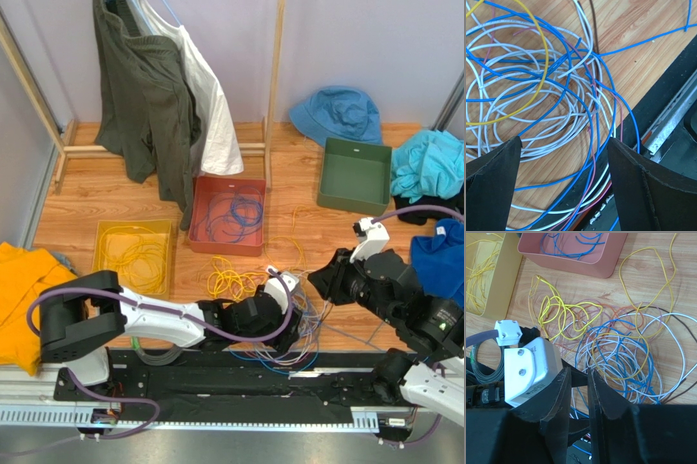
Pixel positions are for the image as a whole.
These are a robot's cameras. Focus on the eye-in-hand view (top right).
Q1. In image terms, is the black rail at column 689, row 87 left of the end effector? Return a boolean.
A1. false

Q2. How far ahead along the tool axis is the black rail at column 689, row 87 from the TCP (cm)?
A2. 9.3 centimetres

